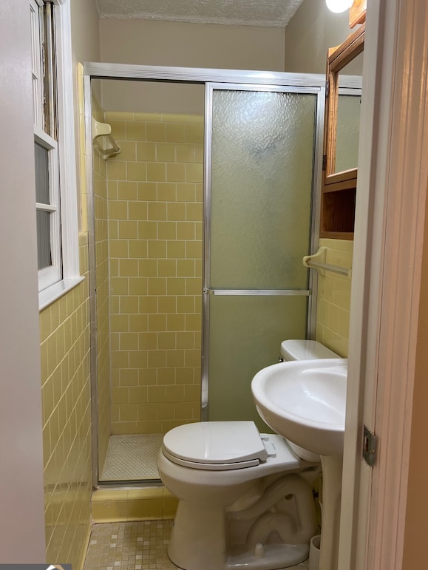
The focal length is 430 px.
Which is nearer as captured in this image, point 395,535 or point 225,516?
point 395,535

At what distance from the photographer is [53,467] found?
1.31 m

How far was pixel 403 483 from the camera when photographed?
700mm

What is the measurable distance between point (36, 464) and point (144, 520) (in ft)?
5.24

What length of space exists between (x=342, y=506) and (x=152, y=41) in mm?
2650

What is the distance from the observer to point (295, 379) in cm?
164

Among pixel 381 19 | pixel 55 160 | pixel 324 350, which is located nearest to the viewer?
pixel 381 19

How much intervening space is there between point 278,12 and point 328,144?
3.97 ft

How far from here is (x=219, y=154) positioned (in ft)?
6.45

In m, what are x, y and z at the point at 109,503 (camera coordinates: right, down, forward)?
(-0.50, 1.05, 2.07)

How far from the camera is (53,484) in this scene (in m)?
1.31

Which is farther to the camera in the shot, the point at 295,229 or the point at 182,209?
the point at 182,209

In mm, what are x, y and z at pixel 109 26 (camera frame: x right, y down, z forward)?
(-625, -1540, 2531)

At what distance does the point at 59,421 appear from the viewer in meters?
1.39

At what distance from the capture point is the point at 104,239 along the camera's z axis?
2.56 metres

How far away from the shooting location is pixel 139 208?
106 inches

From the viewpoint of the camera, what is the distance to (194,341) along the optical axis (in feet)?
9.42

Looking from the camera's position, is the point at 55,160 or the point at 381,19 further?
the point at 55,160

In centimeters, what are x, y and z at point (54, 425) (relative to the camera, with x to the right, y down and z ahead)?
(-49, 43, 132)

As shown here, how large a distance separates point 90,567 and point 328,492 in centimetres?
108

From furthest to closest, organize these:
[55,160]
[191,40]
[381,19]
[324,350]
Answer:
[191,40] → [324,350] → [55,160] → [381,19]

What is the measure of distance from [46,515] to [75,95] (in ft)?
5.02

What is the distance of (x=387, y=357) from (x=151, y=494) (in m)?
1.79
